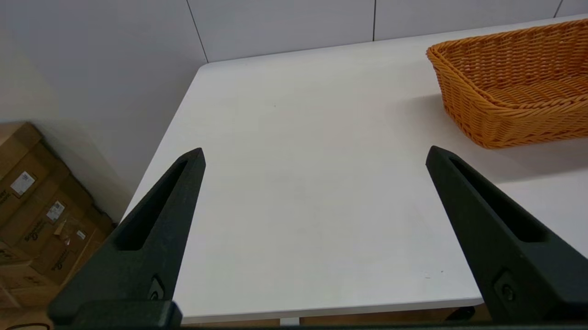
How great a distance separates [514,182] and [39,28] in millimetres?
924

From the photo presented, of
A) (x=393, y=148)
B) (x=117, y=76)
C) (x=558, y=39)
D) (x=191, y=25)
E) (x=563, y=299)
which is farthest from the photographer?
(x=117, y=76)

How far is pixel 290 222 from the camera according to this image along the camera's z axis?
34.9cm

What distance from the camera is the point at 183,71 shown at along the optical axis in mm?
713

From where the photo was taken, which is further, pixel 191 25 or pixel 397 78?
pixel 191 25

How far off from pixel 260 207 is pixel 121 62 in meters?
0.57

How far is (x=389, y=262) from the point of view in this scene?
0.988ft

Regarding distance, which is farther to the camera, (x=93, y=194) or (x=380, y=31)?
(x=93, y=194)

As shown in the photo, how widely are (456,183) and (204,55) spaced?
2.295ft

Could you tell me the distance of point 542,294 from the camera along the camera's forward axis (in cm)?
6.4

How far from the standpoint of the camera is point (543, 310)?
0.211 feet

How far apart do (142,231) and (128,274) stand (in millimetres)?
18

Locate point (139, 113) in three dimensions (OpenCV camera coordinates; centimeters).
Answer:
(-42.8, -14.9, 79.4)

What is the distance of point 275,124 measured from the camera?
49.0 centimetres

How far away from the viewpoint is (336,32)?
0.66 meters

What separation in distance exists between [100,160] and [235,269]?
2.697 feet

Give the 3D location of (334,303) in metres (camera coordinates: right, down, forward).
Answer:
(0.033, 0.127, 0.277)

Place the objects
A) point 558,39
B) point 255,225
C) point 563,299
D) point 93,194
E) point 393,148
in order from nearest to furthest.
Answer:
point 563,299, point 255,225, point 393,148, point 558,39, point 93,194

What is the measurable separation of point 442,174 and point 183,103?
0.55 m

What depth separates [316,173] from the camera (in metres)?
0.40

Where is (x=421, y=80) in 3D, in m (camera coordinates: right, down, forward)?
(0.225, -0.162, 0.541)

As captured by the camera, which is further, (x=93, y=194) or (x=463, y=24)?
(x=93, y=194)

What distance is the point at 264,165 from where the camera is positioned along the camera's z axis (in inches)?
16.66
